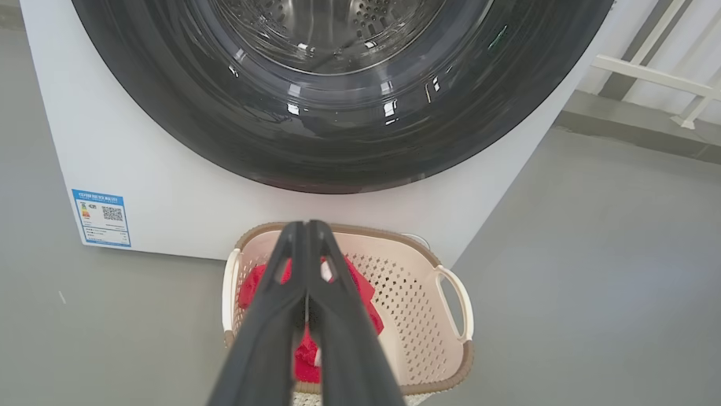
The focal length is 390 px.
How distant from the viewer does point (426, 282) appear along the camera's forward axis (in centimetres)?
55.7

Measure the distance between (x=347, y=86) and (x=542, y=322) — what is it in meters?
0.528

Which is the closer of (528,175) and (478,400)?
(478,400)

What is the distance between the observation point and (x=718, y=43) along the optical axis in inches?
52.84

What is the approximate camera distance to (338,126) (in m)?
0.416

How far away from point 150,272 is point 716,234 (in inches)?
50.86

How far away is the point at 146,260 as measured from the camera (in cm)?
56.5

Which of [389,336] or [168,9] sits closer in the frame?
[168,9]

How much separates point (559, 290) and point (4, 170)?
103.3cm

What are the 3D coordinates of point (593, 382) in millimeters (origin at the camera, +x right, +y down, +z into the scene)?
(344, 267, 644)

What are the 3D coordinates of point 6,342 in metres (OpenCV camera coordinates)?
(-0.438, 0.178, 0.429)

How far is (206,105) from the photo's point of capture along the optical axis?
0.366 metres

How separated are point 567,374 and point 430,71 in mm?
509

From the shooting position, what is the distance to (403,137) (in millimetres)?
429

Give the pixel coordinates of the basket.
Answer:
[454, 303]

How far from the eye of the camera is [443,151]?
438 mm

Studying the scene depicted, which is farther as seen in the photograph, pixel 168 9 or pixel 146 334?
pixel 146 334

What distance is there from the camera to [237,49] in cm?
38.1
